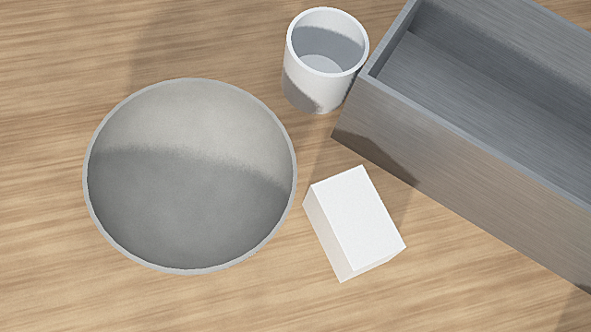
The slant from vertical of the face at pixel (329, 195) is 90°.
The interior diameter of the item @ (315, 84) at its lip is 6 cm.
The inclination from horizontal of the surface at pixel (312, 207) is 90°.
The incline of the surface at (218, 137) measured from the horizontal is 38°.
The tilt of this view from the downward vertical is 24°.
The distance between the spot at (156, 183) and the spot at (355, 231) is 15 cm.
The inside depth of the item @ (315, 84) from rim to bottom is 6 cm.
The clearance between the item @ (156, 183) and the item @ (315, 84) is 4 cm.
